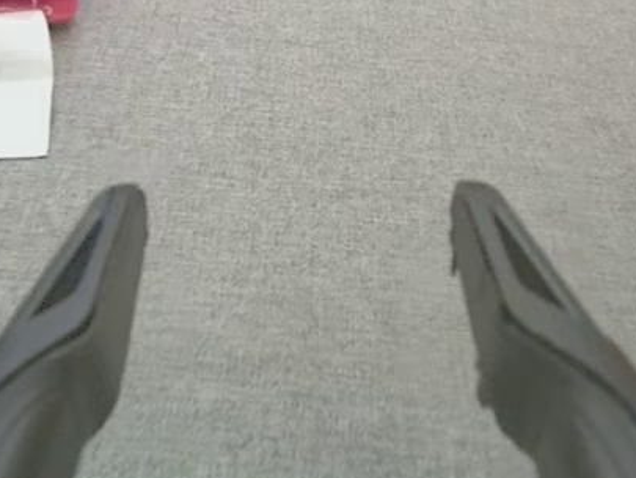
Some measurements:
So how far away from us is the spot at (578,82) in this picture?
0.248 m
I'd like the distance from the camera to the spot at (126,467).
0.146 m
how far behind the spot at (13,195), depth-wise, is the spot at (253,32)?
0.063 m
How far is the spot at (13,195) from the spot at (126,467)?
0.074 m
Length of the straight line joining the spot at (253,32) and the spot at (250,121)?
0.048 m
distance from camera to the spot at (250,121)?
0.212 m
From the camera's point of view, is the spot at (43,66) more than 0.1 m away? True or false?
true
